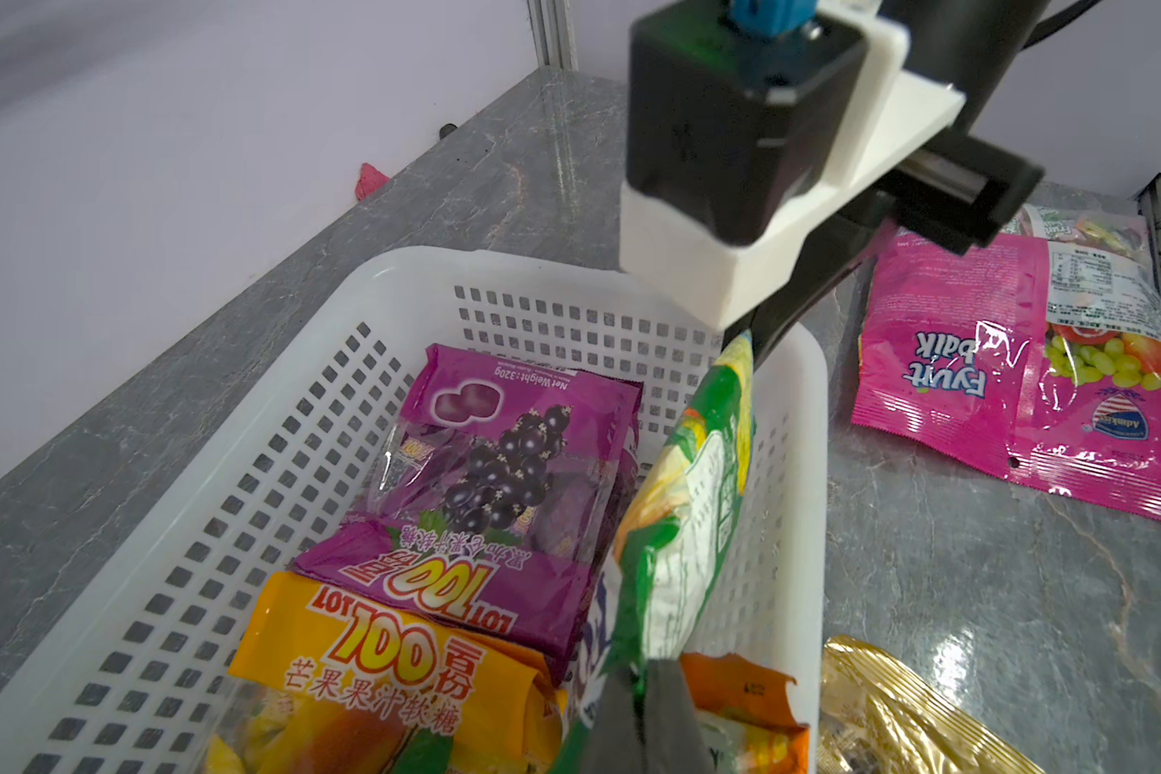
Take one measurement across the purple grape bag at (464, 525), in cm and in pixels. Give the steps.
True span ≈ 12.7 cm
Endpoints: (431, 616), (525, 363)
Span in pixels = √((525 - 431)² + (616 - 363)²) = 270 px
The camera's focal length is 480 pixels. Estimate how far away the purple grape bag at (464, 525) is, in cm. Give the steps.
Distance from the camera = focal length × true span / span in pixels = 480 × 12.7 / 270 = 22.6 cm
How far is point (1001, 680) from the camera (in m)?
0.251
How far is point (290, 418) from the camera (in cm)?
23.9
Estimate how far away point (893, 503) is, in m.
0.305
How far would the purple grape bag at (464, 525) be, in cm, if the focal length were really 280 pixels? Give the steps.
Distance from the camera = focal length × true span / span in pixels = 280 × 12.7 / 270 = 13.2 cm
